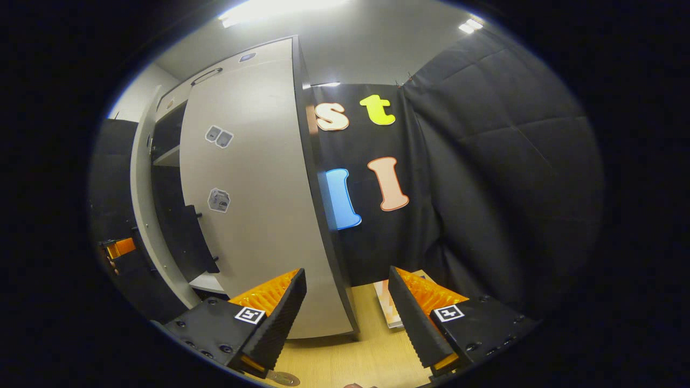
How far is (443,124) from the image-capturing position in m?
0.691

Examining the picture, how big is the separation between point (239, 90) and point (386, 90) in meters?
1.035

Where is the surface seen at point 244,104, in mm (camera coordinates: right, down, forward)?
(-185, -194, 231)

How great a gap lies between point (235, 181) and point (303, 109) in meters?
0.183

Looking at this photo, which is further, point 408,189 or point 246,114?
point 408,189

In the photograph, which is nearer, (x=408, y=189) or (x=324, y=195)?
(x=324, y=195)

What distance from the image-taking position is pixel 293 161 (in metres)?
0.263

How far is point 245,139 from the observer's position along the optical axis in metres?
0.241

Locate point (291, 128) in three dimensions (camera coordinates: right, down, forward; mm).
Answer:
(-90, -132, 256)

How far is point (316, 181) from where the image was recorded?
0.895 ft

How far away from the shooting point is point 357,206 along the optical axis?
2.695 ft

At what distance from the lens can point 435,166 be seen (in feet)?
2.718

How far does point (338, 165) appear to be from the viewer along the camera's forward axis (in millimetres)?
824

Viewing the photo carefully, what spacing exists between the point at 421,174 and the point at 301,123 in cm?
82.1

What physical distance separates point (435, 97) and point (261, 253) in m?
1.036

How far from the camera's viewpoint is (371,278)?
825 millimetres

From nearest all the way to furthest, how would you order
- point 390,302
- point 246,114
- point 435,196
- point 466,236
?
point 246,114 → point 390,302 → point 466,236 → point 435,196

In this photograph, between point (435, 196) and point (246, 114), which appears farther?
point (435, 196)

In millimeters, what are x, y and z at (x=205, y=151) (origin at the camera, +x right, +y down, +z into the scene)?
(-256, -97, 224)

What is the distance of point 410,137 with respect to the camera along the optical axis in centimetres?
90.6

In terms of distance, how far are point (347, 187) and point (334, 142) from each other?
27.1cm

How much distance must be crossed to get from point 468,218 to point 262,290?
0.856m

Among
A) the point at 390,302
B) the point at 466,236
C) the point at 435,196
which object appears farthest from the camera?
the point at 435,196
